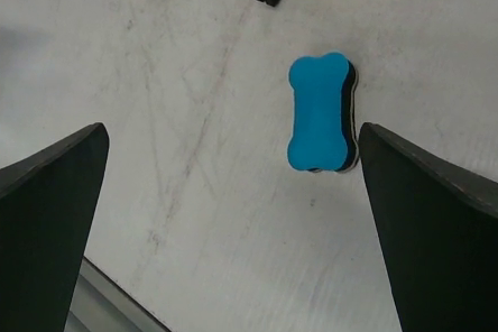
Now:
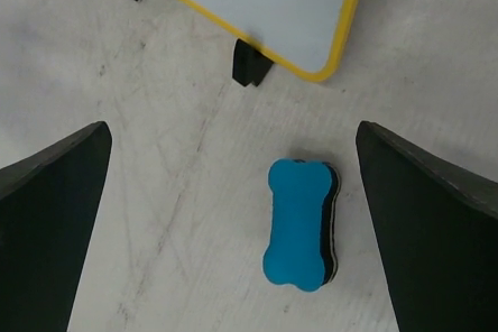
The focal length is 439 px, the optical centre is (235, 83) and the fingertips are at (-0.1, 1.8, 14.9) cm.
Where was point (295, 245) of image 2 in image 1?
[317, 130]
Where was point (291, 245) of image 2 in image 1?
[313, 132]
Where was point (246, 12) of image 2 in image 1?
out of view
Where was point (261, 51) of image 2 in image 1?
out of view
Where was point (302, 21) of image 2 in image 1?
out of view
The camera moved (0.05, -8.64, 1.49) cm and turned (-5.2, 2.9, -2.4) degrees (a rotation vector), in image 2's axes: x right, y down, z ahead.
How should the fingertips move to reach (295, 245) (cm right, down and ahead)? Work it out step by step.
Same point in image 1: (317, 130)
Lens distortion: small
Corrected for the turn = (317, 130) rotated by (5.2, -2.9, 2.4) degrees = (293, 93)
Disparity in y = 93 − 245 = -152 px
Pixels from centre = 93 − 83 = 10 px
Depth = (focal length × move down − pixels from centre × move ahead) ÷ disparity = (439 × (-8.64) − 10 × 1.49) ÷ (-152) = (-3792.96 − 14.9) ÷ (-152) = -3807.86 ÷ (-152) = 25.1 cm
Right of the camera = (x − centre x) × depth ÷ focal length = (295 − 235) × 25.1 ÷ 439 = 3.4 cm
Down from the camera = (y − centre y) × depth ÷ focal length = (245 − 83) × 25.1 ÷ 439 = 9.3 cm
Offset = (right, down, depth) − fingertips = (3.4, 9.3, 25.1) − (-0.1, 1.8, 14.9) = (3.5, 7.5, 10.2) cm
If I closed now, would that point be between the fingertips? no
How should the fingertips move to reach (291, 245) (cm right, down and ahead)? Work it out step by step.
Same point in image 1: (313, 132)
Lens distortion: small
Corrected for the turn = (313, 132) rotated by (5.2, -2.9, 2.4) degrees = (289, 94)
Disparity in y = 94 − 245 = -151 px
Pixels from centre = 94 − 83 = 11 px
Depth = (focal length × move down − pixels from centre × move ahead) ÷ disparity = (439 × (-8.64) − 11 × 1.49) ÷ (-151) = (-3792.96 − 16.39) ÷ (-151) = -3809.35 ÷ (-151) = 25.2 cm
Right of the camera = (x − centre x) × depth ÷ focal length = (291 − 235) × 25.2 ÷ 439 = 3.2 cm
Down from the camera = (y − centre y) × depth ÷ focal length = (245 − 83) × 25.2 ÷ 439 = 9.3 cm
Offset = (right, down, depth) − fingertips = (3.2, 9.3, 25.2) − (-0.1, 1.8, 14.9) = (3.3, 7.5, 10.3) cm
If I closed now, would that point be between the fingertips? no
